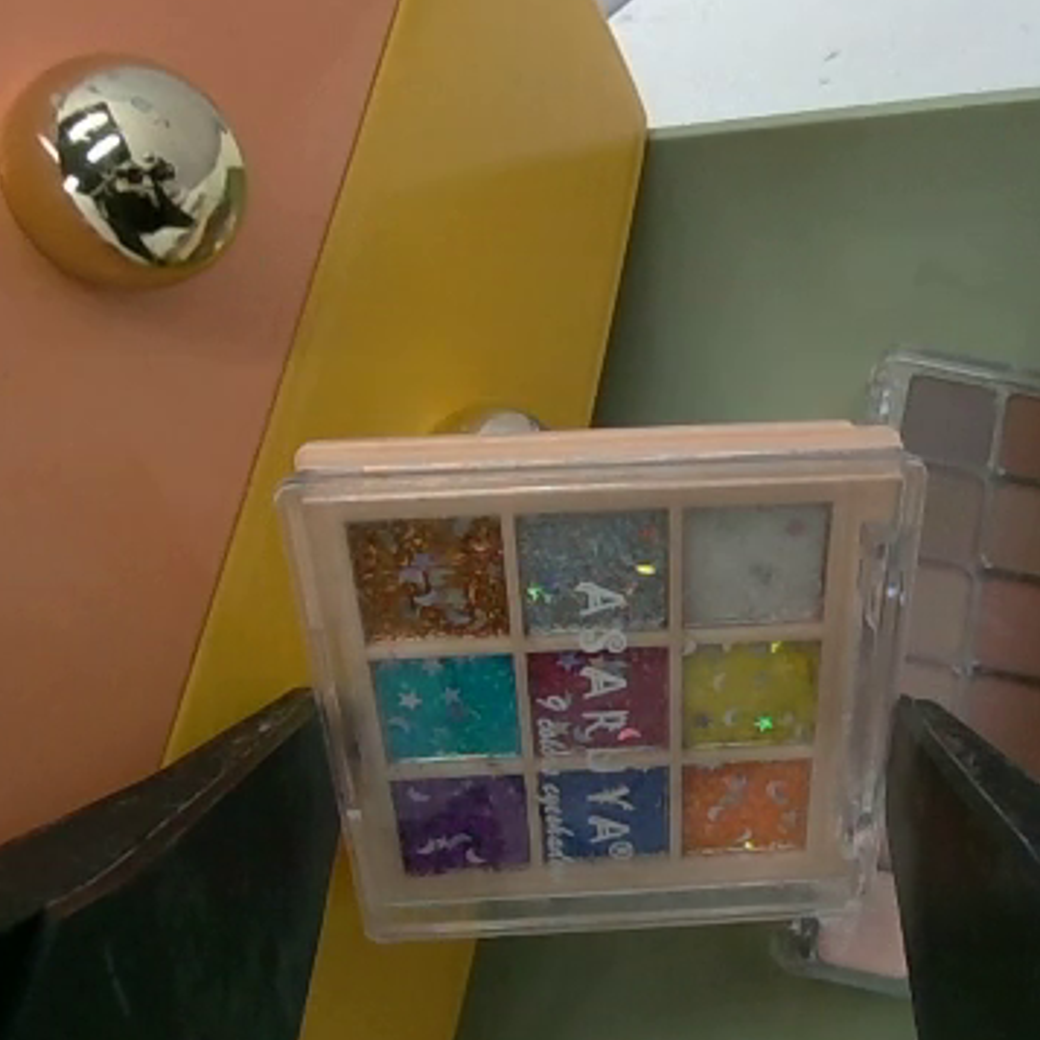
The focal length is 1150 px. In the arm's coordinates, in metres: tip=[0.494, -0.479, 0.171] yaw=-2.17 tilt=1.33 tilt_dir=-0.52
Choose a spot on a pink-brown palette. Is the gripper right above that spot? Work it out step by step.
Pink-brown palette: pixel (1000, 557)
Going straight down, the gripper lands at: (615, 722)
Offset right in the image ≈ 0.050 m
Offset up in the image ≈ 0.057 m
Image right, in the arm's axes = (cos(yaw), sin(yaw)) = (cos(-2.17), sin(-2.17)) = (-0.564, -0.826)
Image up, in the arm's axes = (-sin(yaw), cos(yaw)) = (0.826, -0.564)
Move = offset right · image right + offset up · image up = 0.050 · (-0.564, -0.826) + 0.057 · (0.826, -0.564) = (0.019, -0.073) m
Goal = tip + move = (0.494, -0.479) + (0.019, -0.073) = (0.513, -0.552) m
Distance to move = √(0.019² + (-0.073)²) = 0.075 m
Lined up (within 0.02 m)? 0.075 ≥ 0.02, so no
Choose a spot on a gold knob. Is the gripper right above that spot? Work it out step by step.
Gold knob: pixel (120, 167)
Going straight down, the gripper lands at: (615, 722)
Offset right in the image ≈ -0.027 m
Offset up in the image ≈ 0.037 m
Image right, in the arm's axes = (cos(yaw), sin(yaw)) = (cos(-2.17), sin(-2.17)) = (-0.564, -0.826)
Image up, in the arm's axes = (-sin(yaw), cos(yaw)) = (0.826, -0.564)
Move = offset right · image right + offset up · image up = -0.027 · (-0.564, -0.826) + 0.037 · (0.826, -0.564) = (0.046, 0.001) m
Goal = tip + move = (0.494, -0.479) + (0.046, 0.001) = (0.540, -0.478) m
Distance to move = √(0.046² + 0.001²) = 0.046 m
Lined up (within 0.02 m)? 0.046 ≥ 0.02, so no
